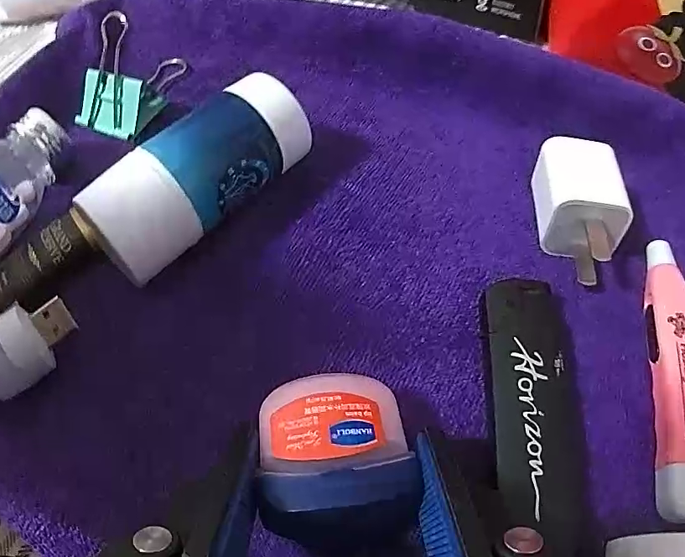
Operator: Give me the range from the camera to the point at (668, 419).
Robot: 11.4 centimetres
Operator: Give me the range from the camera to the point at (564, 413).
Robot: 11.7 centimetres
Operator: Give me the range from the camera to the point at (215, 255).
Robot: 16.2 centimetres
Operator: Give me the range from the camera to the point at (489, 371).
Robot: 12.8 centimetres
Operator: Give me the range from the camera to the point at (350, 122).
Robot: 19.3 centimetres
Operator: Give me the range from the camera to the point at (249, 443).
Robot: 10.8 centimetres
